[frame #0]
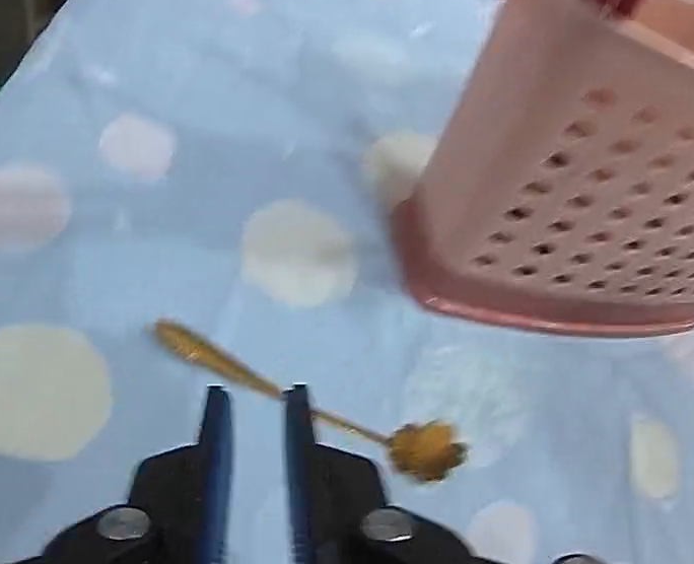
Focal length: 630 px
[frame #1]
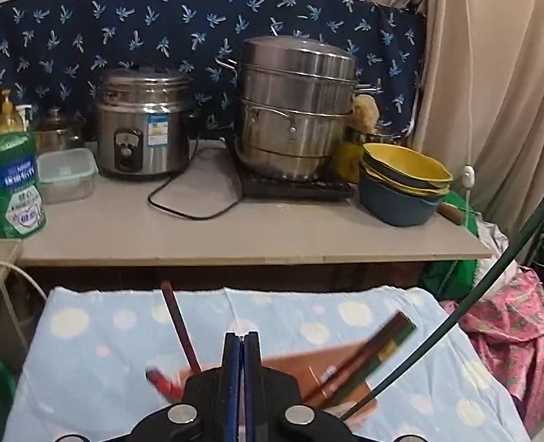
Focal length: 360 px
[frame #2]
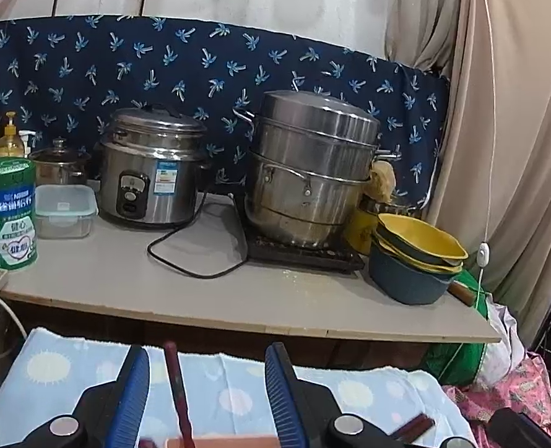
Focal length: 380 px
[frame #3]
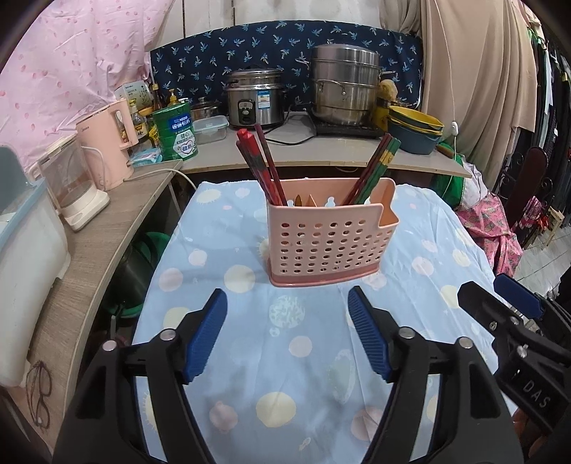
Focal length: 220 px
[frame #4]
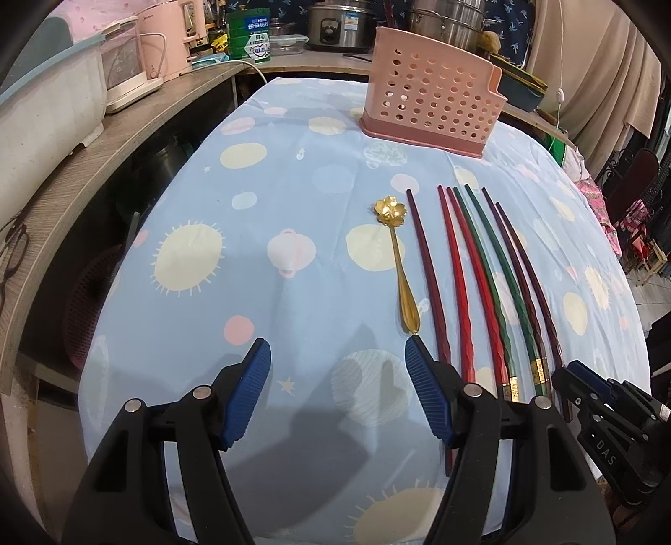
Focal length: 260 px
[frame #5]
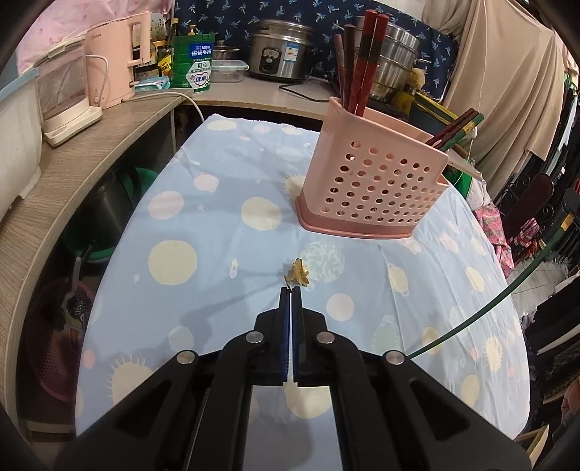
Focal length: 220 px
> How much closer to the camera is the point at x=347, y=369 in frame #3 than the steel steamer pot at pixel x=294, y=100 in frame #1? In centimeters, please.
51.0
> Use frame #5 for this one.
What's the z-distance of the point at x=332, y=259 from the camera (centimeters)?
24.6
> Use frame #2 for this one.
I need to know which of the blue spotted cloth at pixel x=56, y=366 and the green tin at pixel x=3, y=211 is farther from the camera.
green tin
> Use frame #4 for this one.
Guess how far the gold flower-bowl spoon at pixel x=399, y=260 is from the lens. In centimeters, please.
18.8
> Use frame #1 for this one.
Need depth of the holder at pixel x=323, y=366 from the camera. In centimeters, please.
30.0
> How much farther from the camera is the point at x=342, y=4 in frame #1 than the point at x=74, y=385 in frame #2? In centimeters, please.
59.2
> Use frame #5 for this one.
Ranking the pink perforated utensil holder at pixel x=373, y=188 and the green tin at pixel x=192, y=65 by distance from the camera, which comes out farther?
green tin
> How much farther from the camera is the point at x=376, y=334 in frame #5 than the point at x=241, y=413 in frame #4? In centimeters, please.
12.3
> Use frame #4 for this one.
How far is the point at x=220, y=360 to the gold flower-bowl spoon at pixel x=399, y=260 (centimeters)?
14.1
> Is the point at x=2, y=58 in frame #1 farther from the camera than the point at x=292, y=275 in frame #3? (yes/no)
Yes.
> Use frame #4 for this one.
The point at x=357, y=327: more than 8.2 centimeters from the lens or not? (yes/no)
Yes.
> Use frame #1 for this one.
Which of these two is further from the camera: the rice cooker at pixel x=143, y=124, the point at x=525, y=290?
point at x=525, y=290
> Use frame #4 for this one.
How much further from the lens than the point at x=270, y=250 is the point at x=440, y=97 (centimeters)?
5.6
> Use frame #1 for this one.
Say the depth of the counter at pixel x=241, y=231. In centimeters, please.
71.0
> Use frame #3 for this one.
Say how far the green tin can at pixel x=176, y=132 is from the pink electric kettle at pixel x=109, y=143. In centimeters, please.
21.9
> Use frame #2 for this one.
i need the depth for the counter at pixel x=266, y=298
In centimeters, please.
69.6
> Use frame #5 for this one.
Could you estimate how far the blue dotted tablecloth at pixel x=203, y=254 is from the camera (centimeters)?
21.3
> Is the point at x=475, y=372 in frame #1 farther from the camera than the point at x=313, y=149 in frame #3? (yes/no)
No.
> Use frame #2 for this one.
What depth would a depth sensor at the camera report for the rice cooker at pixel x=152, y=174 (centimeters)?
78.5
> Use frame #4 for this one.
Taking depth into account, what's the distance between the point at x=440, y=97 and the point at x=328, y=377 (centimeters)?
31.3
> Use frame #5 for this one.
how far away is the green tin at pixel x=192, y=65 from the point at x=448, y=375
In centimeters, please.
80.8
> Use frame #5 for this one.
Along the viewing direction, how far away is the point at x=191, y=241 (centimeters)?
21.9
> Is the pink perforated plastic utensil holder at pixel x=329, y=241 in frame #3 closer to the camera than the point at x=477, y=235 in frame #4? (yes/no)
No.
